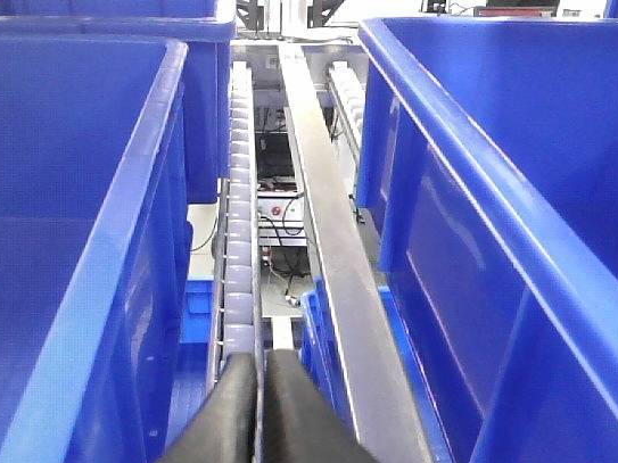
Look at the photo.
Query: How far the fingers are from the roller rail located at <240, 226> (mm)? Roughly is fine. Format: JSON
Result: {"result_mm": 410}
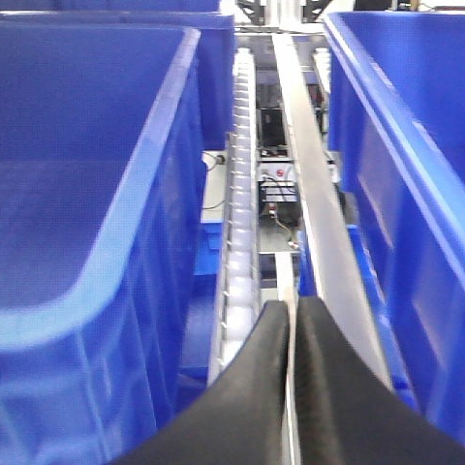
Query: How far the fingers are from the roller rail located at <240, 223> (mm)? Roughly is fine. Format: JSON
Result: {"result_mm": 389}
